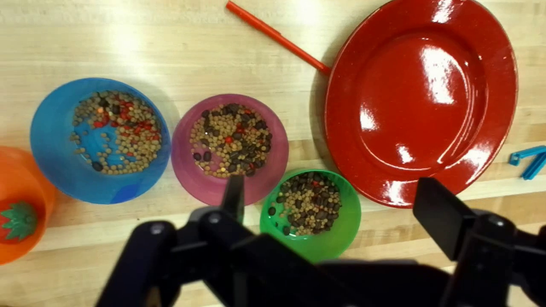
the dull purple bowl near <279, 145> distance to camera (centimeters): 34
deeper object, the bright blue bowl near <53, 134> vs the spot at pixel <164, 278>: bright blue bowl near <53, 134>
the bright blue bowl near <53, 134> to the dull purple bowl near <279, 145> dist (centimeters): 22
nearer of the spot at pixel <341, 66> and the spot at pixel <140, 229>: spot at pixel <140, 229>
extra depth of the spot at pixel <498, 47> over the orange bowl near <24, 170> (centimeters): 8
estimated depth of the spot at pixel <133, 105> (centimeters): 32
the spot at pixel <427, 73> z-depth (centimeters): 38
